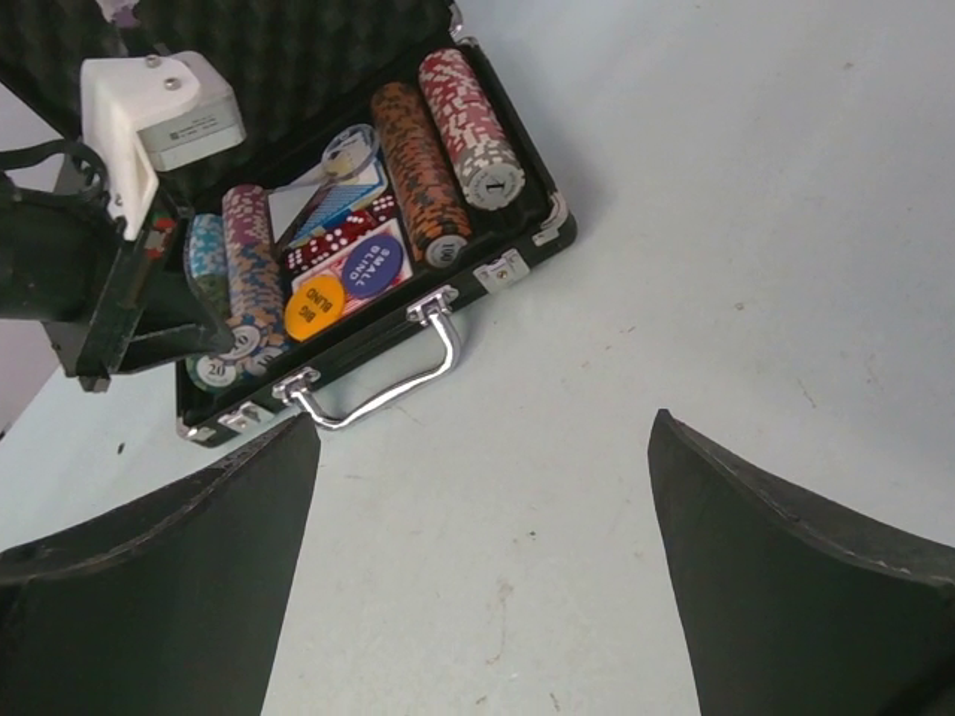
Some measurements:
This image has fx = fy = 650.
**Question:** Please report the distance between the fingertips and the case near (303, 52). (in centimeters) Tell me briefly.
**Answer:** The straight-line distance between the gripper tips and the case near (303, 52) is 43.2 cm.

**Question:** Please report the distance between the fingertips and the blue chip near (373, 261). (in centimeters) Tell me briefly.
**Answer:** The straight-line distance between the gripper tips and the blue chip near (373, 261) is 29.7 cm.

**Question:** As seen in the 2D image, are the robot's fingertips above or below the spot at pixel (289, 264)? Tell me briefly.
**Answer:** In the 2D image, the robot's fingertips are below the spot at pixel (289, 264).

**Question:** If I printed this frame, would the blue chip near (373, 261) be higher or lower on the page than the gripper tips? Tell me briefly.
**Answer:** In the frame, the blue chip near (373, 261) appears higher than the gripper tips.

